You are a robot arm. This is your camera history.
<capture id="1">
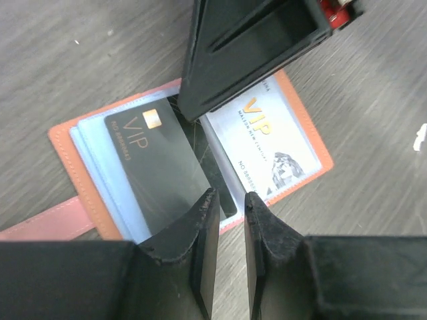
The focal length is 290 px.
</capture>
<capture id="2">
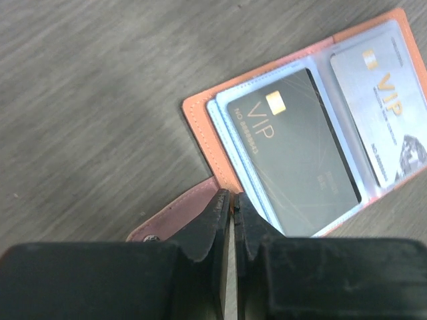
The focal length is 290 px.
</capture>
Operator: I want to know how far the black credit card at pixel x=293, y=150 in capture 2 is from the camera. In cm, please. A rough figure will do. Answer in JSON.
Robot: {"value_cm": 15}
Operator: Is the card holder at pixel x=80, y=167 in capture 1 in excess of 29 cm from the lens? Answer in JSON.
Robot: {"value": false}
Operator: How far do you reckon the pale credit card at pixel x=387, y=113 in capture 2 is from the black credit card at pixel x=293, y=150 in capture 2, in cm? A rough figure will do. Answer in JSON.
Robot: {"value_cm": 7}
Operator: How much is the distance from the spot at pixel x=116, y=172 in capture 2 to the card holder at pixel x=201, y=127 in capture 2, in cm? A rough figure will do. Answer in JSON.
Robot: {"value_cm": 5}
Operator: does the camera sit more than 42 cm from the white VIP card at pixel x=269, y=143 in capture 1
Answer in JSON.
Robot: {"value": false}
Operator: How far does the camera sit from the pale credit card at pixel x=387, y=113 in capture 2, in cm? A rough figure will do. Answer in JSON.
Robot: {"value_cm": 17}
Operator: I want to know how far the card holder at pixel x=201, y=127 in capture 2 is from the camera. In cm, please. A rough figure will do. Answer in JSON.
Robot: {"value_cm": 15}
